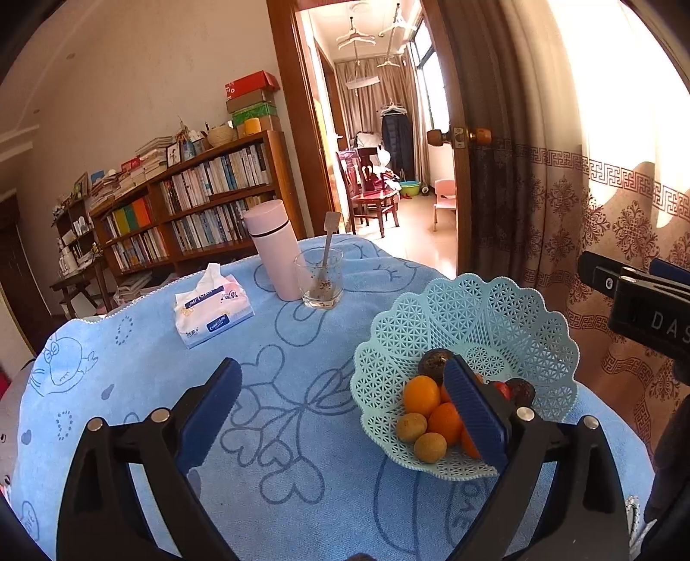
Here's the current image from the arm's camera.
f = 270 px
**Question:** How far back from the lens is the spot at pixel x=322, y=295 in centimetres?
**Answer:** 39

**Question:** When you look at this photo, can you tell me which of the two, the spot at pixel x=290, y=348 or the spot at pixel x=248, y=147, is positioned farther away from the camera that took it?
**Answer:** spot at pixel x=248, y=147

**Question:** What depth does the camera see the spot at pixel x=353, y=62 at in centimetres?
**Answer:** 360

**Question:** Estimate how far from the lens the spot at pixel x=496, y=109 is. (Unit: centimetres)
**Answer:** 69

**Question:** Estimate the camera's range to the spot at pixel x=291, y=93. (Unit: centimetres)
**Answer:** 111

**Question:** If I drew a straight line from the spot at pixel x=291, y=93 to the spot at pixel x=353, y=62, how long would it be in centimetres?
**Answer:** 397

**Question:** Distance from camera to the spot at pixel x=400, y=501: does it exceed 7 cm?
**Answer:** yes

